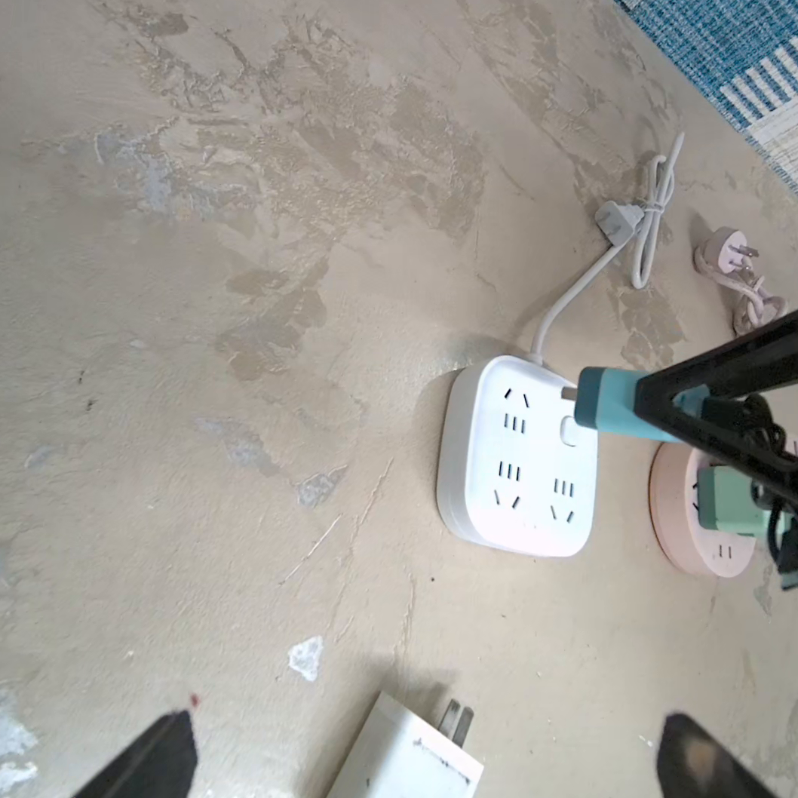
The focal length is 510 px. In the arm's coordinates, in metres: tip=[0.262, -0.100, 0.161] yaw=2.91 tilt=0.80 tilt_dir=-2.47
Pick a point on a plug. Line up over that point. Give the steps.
Plug: at (619, 217)
Spot straight below the gripper: (234, 560)
Offset right in the picture ≈ 0.269 m
Offset up in the picture ≈ 0.210 m
Picture right, in the arm's axes = (cos(yaw), sin(yaw)) = (cos(2.91), sin(2.91)) = (-0.973, 0.230)
Picture up, in the arm's axes = (-sin(yaw), cos(yaw)) = (-0.230, -0.973)
Move = offset right · picture right + offset up · picture up = 0.269 · (-0.973, 0.230) + 0.210 · (-0.230, -0.973) = (-0.310, -0.142) m
New position = tip + move = (0.262, -0.100) + (-0.310, -0.142) = (-0.048, -0.242) m
Length of the move = √((-0.310)² + (-0.142)²) = 0.341 m
Lined up to begin with (within 0.02 m)? 0.341 ≥ 0.02, so no
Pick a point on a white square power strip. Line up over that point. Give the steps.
White square power strip: at (519, 456)
Spot straight below the gripper: (234, 560)
Offset right in the picture ≈ 0.140 m
Offset up in the picture ≈ 0.041 m
Picture right, in the arm's axes = (cos(yaw), sin(yaw)) = (cos(2.91), sin(2.91)) = (-0.973, 0.230)
Picture up, in the arm's axes = (-sin(yaw), cos(yaw)) = (-0.230, -0.973)
Move = offset right · picture right + offset up · picture up = 0.140 · (-0.973, 0.230) + 0.041 · (-0.230, -0.973) = (-0.146, -0.008) m
New position = tip + move = (0.262, -0.100) + (-0.146, -0.008) = (0.116, -0.108) m
Length of the move = √((-0.146)² + (-0.008)²) = 0.146 m
Lined up to begin with (within 0.02 m)? 0.146 ≥ 0.02, so no
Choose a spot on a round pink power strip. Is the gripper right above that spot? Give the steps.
Round pink power strip: at (705, 550)
Spot straight below the gripper: (234, 560)
Offset right in the picture ≈ 0.313 m
Offset up in the picture ≈ -0.022 m
Picture right, in the arm's axes = (cos(yaw), sin(yaw)) = (cos(2.91), sin(2.91)) = (-0.973, 0.230)
Picture up, in the arm's axes = (-sin(yaw), cos(yaw)) = (-0.230, -0.973)
Move = offset right · picture right + offset up · picture up = 0.313 · (-0.973, 0.230) + (-0.022) · (-0.230, -0.973) = (-0.299, 0.093) m
New position = tip + move = (0.262, -0.100) + (-0.299, 0.093) = (-0.037, -0.007) m
Length of the move = √((-0.299)² + 0.093²) = 0.313 m
Lined up (within 0.02 m)? 0.313 ≥ 0.02, so no
